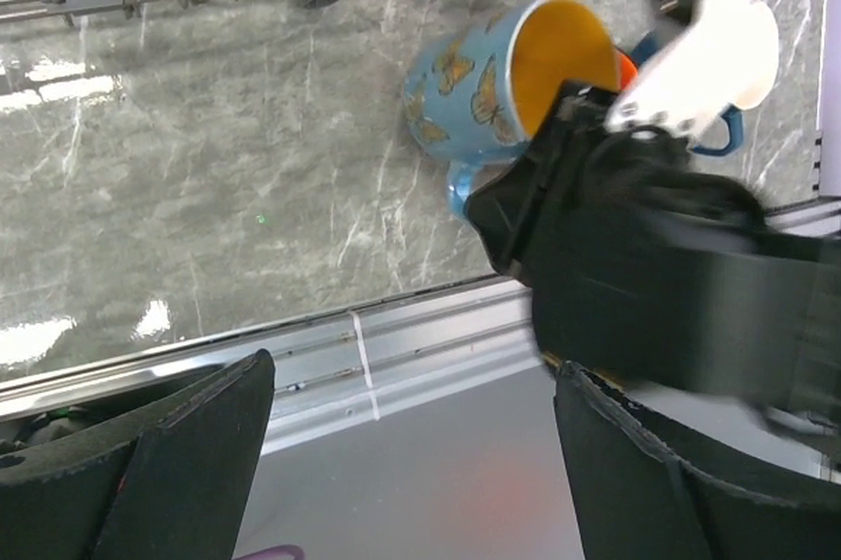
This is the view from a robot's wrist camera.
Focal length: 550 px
If the butterfly cup at column 482, row 85 and the blue cup at column 708, row 151 exchange spots in this image, where does the blue cup at column 708, row 151 sit relative to the butterfly cup at column 482, row 85, left or right? -> left
Asked which side of the butterfly cup at column 482, row 85 the blue cup at column 708, row 151 is on, which answer would be a lie, right or left? -> left
